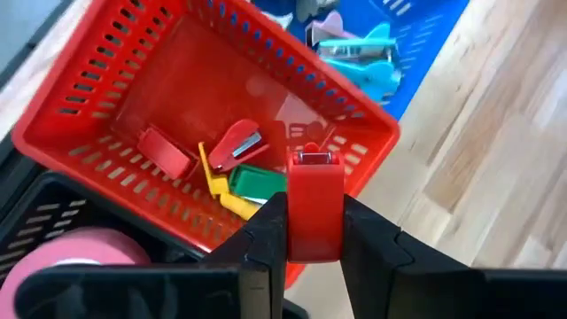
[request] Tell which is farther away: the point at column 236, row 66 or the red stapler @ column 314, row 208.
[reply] point at column 236, row 66
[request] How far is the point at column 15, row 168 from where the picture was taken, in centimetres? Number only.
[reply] 15.3
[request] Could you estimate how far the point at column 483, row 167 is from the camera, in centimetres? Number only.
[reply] 25.6
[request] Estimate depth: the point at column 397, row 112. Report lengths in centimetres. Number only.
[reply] 16.7
